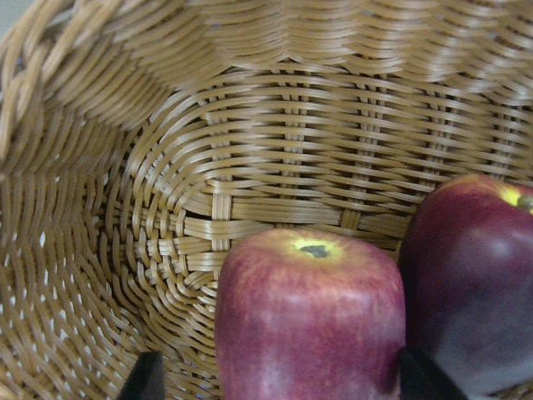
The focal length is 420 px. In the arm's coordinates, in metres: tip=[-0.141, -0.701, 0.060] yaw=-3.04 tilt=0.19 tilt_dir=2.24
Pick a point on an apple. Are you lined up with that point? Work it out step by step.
Apple: at (311, 310)
Spot straight below the gripper: (279, 361)
Offset right in the picture ≈ 0.006 m
Offset up in the picture ≈ 0.033 m
Picture right, in the arm's axes = (cos(yaw), sin(yaw)) = (cos(-3.04), sin(-3.04)) = (-0.995, -0.101)
Picture up, in the arm's axes = (-sin(yaw), cos(yaw)) = (0.101, -0.995)
Move = offset right · picture right + offset up · picture up = 0.006 · (-0.995, -0.101) + 0.033 · (0.101, -0.995) = (-0.003, -0.033) m
New position = tip + move = (-0.141, -0.701) + (-0.003, -0.033) = (-0.144, -0.734) m
Length of the move = √((-0.003)² + (-0.033)²) = 0.033 m
Lined up (within 0.02 m)? 0.033 ≥ 0.02, so no
